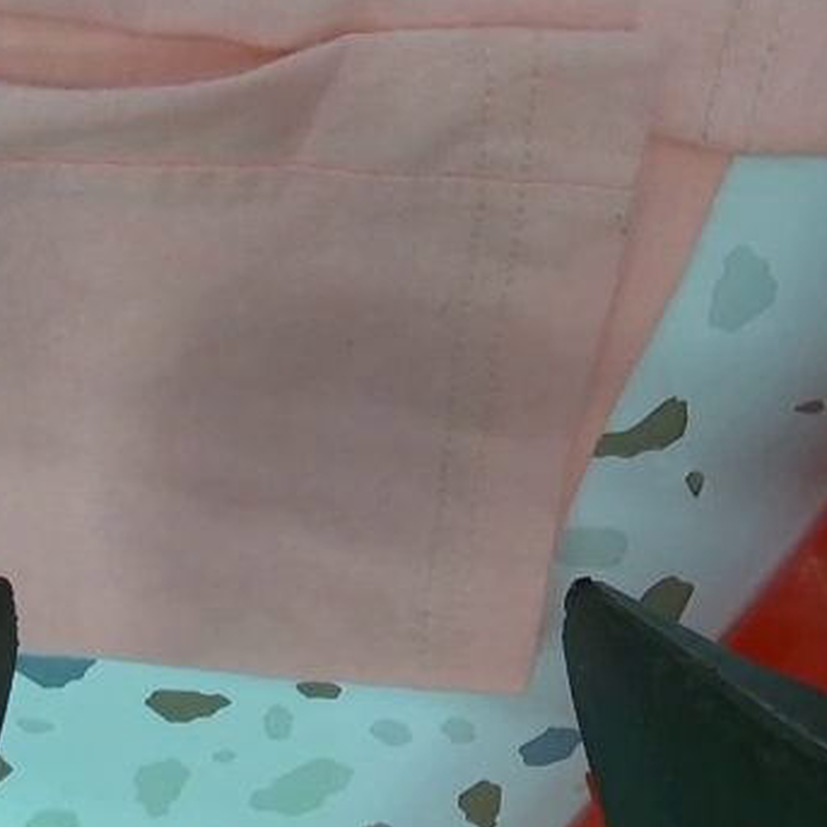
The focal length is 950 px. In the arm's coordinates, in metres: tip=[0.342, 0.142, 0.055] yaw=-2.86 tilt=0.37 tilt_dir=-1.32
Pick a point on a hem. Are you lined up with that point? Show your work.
Hem: at (230, 657)
Spot straight below the gripper: (286, 471)
Error right in the image ≈ -0.013 m
Error up in the image ≈ -0.049 m
Image right, in the arm's axes = (cos(yaw), sin(yaw)) = (cos(-2.86), sin(-2.86)) = (-0.961, -0.278)
Image up, in the arm's axes = (-sin(yaw), cos(yaw)) = (0.278, -0.961)
Move = error right · image right + error up · image up = -0.013 · (-0.961, -0.278) + (-0.049) · (0.278, -0.961) = (-0.001, 0.051) m
Goal = tip + move = (0.342, 0.142) + (-0.001, 0.051) = (0.341, 0.193) m
Distance to move = √((-0.001)² + 0.051²) = 0.051 m
Lined up (within 0.02 m)? 0.051 ≥ 0.02, so no
